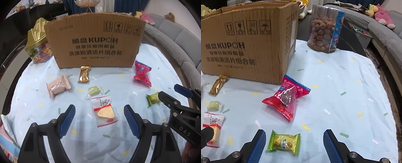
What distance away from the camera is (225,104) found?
189 millimetres

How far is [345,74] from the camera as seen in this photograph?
28.6 cm

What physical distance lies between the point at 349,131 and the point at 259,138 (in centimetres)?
15.0

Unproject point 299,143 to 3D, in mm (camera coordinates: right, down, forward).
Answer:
(-1, 89, 155)

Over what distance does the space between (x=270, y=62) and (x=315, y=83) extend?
107 mm

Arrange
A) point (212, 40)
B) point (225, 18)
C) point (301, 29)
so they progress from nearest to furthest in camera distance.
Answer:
point (225, 18) < point (212, 40) < point (301, 29)

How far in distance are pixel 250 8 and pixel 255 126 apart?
0.587 feet

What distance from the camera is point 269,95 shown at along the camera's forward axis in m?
0.21

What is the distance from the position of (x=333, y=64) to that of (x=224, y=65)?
267 millimetres

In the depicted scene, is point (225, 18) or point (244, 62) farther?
point (244, 62)

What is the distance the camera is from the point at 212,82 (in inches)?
8.89

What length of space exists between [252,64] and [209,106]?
119mm

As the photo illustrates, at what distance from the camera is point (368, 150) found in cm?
14.9

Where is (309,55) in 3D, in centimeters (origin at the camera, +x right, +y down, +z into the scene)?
(2.3, -7.3, 32.9)

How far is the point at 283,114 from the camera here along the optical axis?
0.567 feet

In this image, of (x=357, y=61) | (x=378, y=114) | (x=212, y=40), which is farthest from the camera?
(x=357, y=61)

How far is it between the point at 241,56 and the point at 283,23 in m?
0.10

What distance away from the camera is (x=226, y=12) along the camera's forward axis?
134 mm

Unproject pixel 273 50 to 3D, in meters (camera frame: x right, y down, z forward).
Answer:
(-0.044, -0.050, 0.179)

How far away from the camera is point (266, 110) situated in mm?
190

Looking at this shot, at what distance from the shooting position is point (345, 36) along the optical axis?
0.54 meters

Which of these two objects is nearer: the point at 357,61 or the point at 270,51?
the point at 270,51

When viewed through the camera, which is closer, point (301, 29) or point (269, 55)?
point (269, 55)
